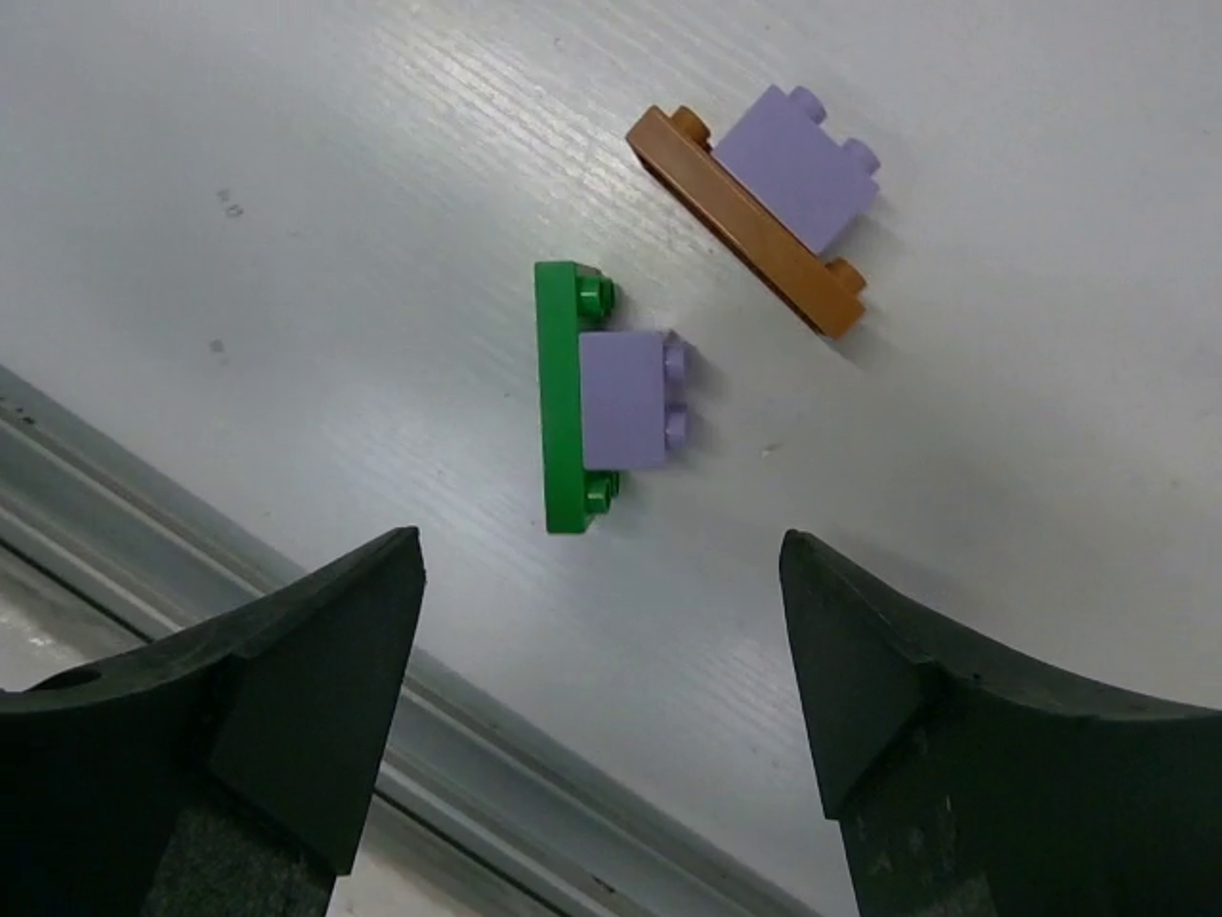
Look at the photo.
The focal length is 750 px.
(1) Pushing the purple brick at (797, 169) over toward the metal rail at (231, 554): right or left, camera view?
Solution: Left
(2) If a horizontal line swept up the image from its bottom edge, which would it touch first, the purple brick at (797, 169) or the metal rail at (231, 554)?
Solution: The metal rail
(3) If a scanner bar swept this photo starting at its right side, which would it pass over sooner, the purple brick at (797, 169) or the metal rail at (231, 554)?
Solution: The purple brick
